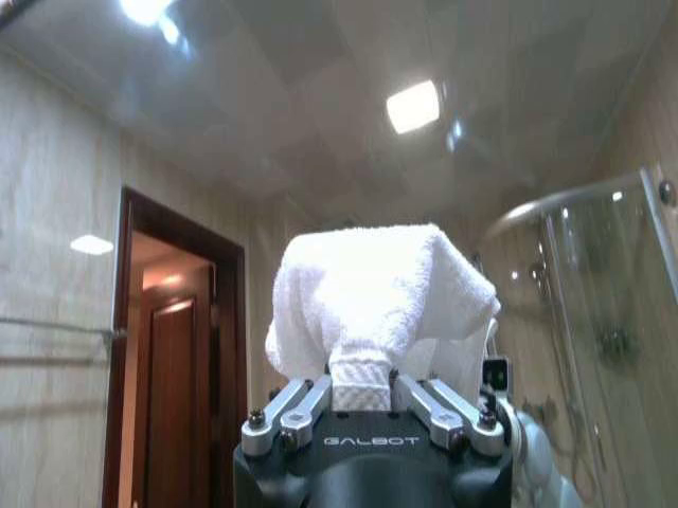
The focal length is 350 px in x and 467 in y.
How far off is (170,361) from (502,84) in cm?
227.3

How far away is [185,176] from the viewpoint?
6.179 ft

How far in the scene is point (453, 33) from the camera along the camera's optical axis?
54.98 inches

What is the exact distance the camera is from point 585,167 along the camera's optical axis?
2419 mm

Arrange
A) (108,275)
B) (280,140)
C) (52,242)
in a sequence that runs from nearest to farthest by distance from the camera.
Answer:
1. (52,242)
2. (108,275)
3. (280,140)

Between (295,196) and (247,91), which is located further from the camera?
(295,196)

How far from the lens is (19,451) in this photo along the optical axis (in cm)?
107.6

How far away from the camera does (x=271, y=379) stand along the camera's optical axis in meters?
2.118

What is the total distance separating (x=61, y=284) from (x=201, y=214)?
2.540 feet

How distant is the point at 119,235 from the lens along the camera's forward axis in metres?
1.483

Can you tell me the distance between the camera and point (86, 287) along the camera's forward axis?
1.327 meters

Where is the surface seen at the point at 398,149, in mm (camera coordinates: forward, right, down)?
(1992, 323, -477)

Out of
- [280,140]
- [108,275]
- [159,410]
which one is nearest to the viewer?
[108,275]

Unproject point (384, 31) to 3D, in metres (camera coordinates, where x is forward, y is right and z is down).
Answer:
(1.355, 0.161, -0.677)

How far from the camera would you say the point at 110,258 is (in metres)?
1.431

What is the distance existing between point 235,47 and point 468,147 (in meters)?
1.388

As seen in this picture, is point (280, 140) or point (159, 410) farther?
point (159, 410)

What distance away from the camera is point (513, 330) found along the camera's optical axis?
253.7cm

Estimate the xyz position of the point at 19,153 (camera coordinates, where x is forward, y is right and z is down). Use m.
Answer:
(1.206, -1.146, -0.278)

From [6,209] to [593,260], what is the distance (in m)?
2.695

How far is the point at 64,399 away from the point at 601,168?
2994 mm

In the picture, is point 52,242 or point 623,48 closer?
point 52,242

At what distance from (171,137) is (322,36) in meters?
0.859
